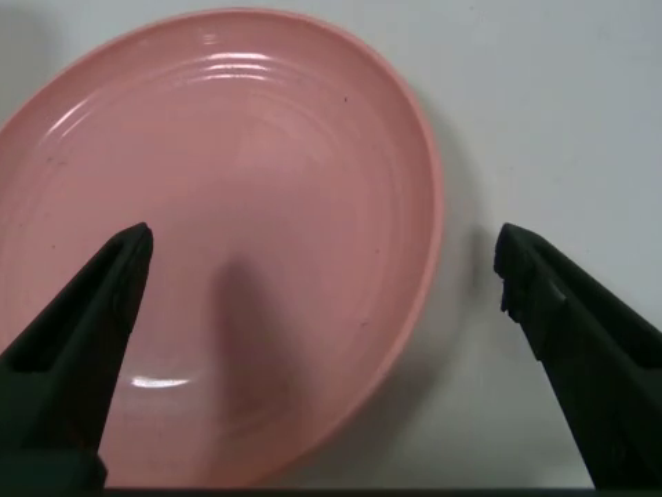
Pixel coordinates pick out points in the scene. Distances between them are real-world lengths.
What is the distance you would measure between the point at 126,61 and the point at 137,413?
5.18 inches

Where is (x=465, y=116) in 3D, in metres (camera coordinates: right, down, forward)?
(0.043, -0.043, 0.151)

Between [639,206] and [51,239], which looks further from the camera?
[51,239]

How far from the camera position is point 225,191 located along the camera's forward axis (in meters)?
0.155

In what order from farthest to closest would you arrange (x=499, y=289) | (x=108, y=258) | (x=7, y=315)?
(x=7, y=315), (x=499, y=289), (x=108, y=258)

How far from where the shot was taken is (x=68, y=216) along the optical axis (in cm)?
16.3

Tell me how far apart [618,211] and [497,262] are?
3.7 centimetres

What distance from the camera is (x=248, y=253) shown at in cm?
14.4

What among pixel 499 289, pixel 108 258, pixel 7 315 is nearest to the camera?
pixel 108 258

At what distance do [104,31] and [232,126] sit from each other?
10.4 centimetres

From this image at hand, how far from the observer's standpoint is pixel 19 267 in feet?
0.516

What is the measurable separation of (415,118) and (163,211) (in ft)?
0.298

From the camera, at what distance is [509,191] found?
0.452ft

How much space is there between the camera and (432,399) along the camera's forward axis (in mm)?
118

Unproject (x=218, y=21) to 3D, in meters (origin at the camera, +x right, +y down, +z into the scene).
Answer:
(-0.042, -0.084, 0.163)

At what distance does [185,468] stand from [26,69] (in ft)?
0.660

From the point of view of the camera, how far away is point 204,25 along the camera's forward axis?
6.55 inches

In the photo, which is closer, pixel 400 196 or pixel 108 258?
pixel 108 258

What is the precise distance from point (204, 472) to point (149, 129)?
12.4 cm

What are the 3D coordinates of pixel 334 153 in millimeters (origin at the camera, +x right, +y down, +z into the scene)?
(1, -30, 145)

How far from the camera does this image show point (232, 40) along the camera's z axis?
165mm

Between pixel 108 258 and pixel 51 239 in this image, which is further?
pixel 51 239

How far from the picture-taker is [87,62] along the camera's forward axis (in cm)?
16.9
